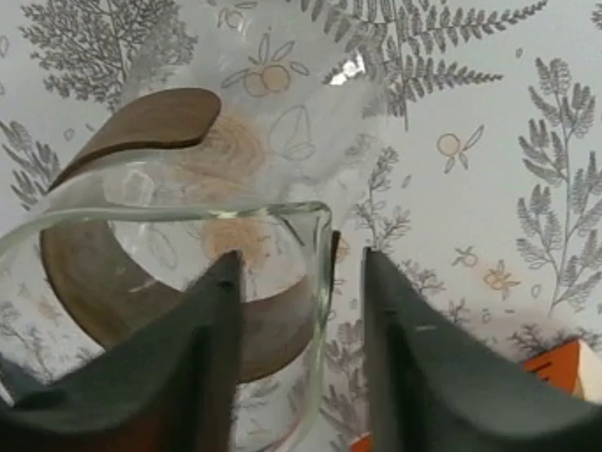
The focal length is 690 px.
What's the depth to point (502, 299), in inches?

~11.2 in

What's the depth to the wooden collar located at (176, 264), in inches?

~11.7 in

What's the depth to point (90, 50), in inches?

~9.7 in

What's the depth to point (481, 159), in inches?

~9.8 in

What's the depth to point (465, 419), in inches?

~2.4 in

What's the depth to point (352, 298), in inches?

~11.6 in

